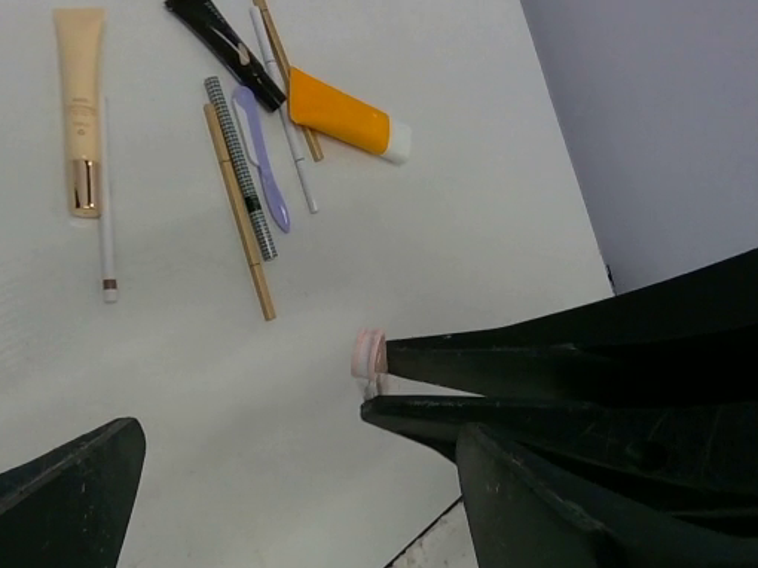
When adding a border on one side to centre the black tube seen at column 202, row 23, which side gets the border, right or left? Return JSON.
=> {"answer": "left"}
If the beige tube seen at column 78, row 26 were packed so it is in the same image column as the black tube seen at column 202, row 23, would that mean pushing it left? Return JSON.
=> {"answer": "no"}
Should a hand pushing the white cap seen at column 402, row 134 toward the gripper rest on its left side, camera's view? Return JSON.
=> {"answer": "no"}
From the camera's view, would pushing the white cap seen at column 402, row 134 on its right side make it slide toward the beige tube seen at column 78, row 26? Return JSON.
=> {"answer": "yes"}
